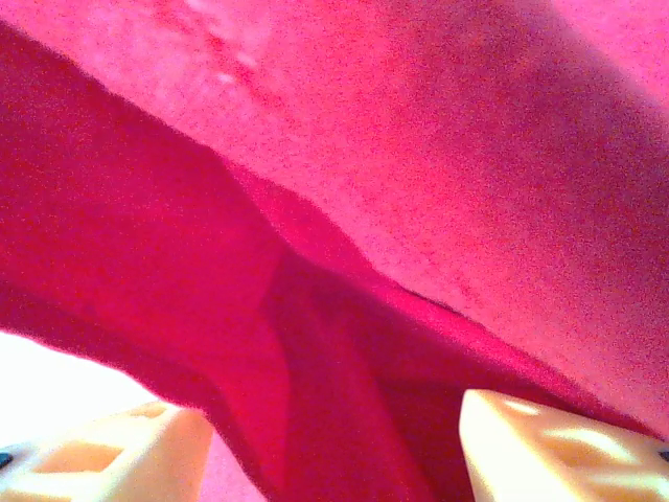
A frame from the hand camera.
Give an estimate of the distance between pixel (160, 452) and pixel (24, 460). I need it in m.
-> 0.019 metres
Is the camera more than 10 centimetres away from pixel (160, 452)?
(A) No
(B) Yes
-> (A)
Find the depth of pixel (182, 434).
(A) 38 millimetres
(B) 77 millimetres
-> (B)
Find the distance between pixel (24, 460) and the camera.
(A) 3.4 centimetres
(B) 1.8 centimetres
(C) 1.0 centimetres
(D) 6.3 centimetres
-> (D)
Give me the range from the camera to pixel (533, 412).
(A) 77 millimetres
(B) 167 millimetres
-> (A)
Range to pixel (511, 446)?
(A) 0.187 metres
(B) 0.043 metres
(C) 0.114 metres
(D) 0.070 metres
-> (D)
